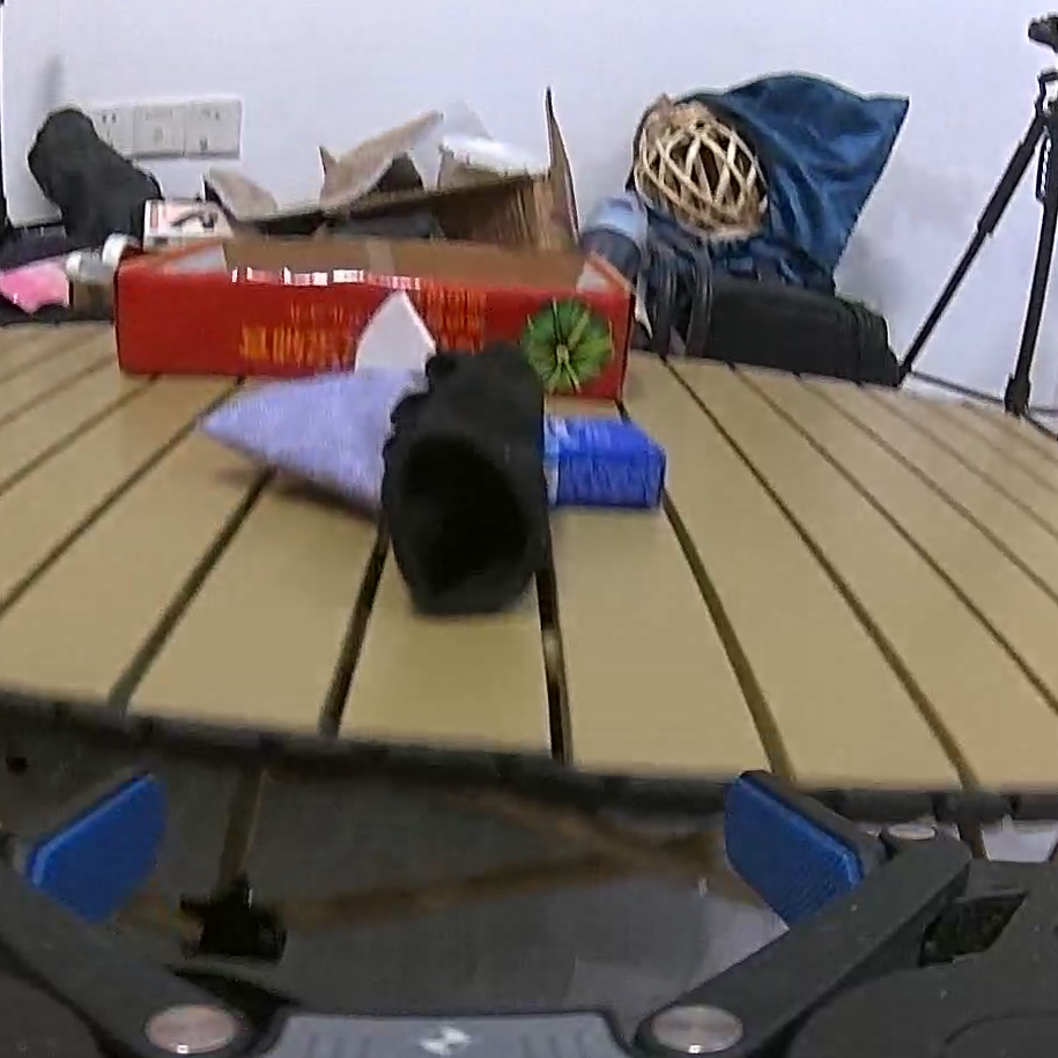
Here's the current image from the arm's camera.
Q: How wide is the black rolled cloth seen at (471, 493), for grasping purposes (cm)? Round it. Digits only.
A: 5
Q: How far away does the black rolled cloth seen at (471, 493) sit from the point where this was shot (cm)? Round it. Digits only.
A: 26
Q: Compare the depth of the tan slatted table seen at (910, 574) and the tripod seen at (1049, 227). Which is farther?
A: tripod
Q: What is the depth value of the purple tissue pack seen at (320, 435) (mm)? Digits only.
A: 338
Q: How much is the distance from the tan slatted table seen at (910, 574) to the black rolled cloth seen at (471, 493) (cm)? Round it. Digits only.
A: 20
